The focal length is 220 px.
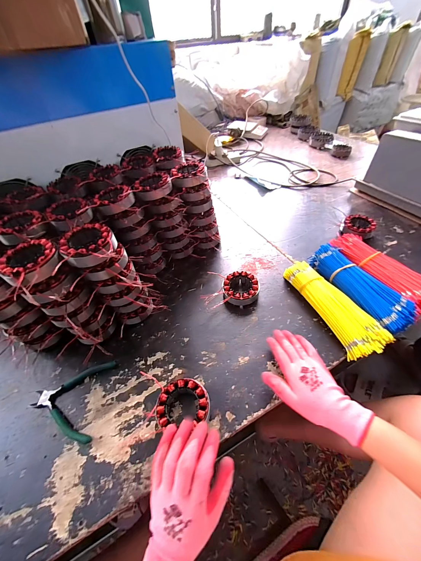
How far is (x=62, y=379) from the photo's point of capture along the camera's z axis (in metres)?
0.447

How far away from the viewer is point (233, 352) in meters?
0.456

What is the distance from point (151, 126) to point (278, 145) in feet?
2.742

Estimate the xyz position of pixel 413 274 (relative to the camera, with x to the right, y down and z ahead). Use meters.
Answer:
(0.460, -0.013, 0.503)

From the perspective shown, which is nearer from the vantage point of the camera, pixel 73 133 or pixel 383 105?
pixel 73 133

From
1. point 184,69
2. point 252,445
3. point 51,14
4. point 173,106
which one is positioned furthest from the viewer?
point 184,69

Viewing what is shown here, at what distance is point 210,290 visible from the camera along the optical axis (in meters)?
0.572

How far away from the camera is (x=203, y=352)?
1.514 feet

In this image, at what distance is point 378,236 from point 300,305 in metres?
0.367

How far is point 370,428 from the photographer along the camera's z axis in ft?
0.992

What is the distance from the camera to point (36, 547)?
0.293m

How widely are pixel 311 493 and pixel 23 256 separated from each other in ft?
3.303

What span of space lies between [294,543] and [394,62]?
2.788 metres

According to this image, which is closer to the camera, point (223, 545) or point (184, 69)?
point (223, 545)

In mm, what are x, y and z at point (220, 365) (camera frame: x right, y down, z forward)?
(20, 168, 439)

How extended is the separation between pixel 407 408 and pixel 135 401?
48.9 centimetres

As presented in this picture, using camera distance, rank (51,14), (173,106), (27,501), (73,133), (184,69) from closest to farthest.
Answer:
(27,501) → (51,14) → (73,133) → (173,106) → (184,69)

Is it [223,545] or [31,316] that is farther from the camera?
[223,545]

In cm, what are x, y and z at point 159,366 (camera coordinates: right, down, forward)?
(-10.3, 17.3, 44.7)

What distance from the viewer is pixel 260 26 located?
1.715 metres

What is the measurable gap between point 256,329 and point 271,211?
0.485 metres

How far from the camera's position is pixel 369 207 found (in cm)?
75.2

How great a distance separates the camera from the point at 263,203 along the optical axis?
840mm
